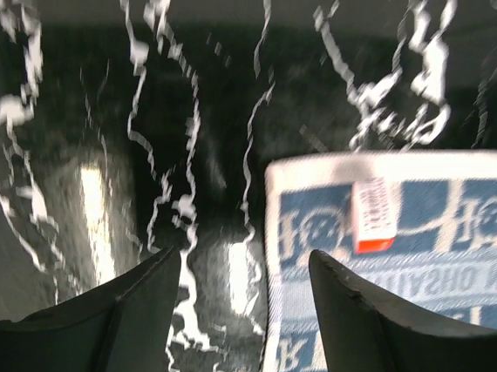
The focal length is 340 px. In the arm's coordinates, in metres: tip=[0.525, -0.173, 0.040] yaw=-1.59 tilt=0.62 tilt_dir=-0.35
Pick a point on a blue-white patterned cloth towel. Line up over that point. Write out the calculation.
Blue-white patterned cloth towel: at (455, 260)
Where the gripper would land: (233, 235)
Gap right in the image ≈ 0.137 m
Gap up in the image ≈ -0.024 m
Image right, in the arm's axes = (cos(yaw), sin(yaw)) = (cos(-1.59), sin(-1.59)) = (-0.019, -1.000)
Image up, in the arm's axes = (-sin(yaw), cos(yaw)) = (1.000, -0.019)
Move = gap right * image right + gap up * image up = 0.137 * (-0.019, -1.000) + (-0.024) * (1.000, -0.019) = (-0.027, -0.137) m
Goal = tip + move = (0.525, -0.173) + (-0.027, -0.137) = (0.498, -0.310) m
Distance to move = sqrt((-0.027)^2 + (-0.137)^2) = 0.140 m
Lined up already (within 0.02 m)? 0.140 >= 0.02, so no
